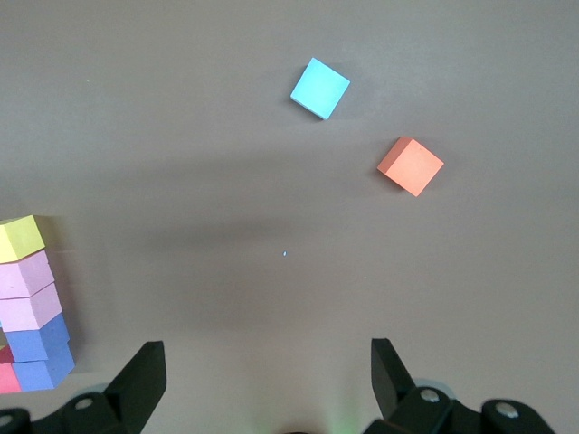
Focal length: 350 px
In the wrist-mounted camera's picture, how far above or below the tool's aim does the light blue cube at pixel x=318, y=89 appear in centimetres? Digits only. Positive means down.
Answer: -19.8
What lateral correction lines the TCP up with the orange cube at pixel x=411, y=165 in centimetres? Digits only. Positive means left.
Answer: -18.4
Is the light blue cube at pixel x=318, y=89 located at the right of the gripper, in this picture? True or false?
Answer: True
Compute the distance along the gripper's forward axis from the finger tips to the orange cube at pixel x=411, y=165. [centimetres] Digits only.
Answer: 34.5
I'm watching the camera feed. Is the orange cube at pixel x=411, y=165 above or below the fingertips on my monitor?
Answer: Above
